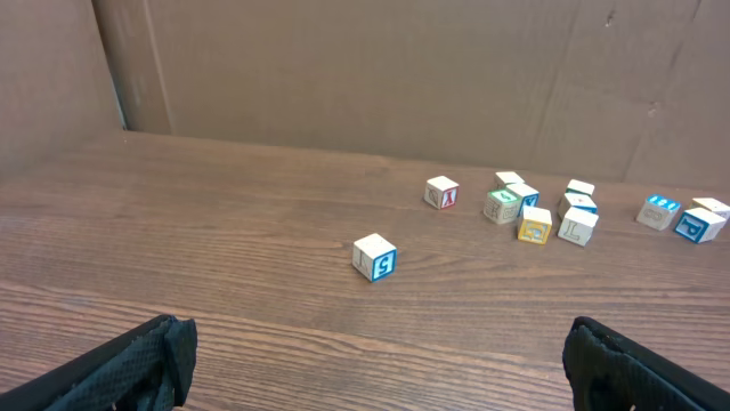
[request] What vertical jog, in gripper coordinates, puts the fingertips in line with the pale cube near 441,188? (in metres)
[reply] Down 0.114 metres.
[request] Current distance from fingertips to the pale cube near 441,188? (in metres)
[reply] 0.388 metres.
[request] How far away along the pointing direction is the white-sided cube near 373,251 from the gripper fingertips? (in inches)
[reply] 8.8 inches.
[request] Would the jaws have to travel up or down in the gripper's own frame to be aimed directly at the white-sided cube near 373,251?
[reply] Down.
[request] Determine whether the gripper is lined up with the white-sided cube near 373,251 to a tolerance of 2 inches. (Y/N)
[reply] N.
